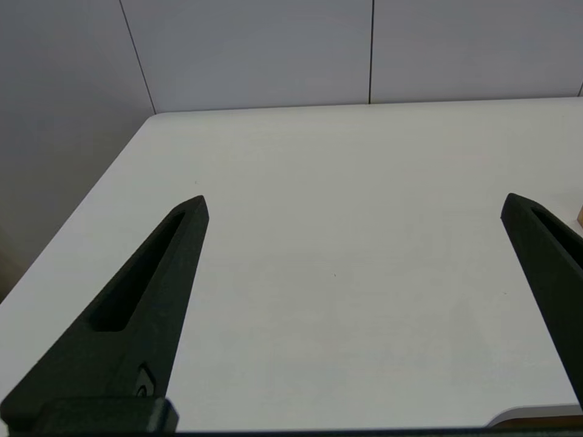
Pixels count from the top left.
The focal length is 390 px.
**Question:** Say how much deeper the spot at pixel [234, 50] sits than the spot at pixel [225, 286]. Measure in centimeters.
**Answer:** 28.2 cm, approximately.

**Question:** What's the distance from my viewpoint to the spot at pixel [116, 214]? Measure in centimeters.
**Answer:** Roughly 50.1 cm.

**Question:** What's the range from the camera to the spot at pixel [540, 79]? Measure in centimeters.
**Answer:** 66.9 cm.

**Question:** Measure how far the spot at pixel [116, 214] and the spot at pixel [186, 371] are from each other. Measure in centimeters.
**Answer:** Roughly 25.5 cm.

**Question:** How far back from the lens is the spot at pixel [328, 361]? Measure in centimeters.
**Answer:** About 31.6 cm.

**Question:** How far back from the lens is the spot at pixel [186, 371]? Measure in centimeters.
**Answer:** 32.2 cm, roughly.

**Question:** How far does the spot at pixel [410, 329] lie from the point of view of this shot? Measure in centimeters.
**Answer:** Around 33.1 cm.

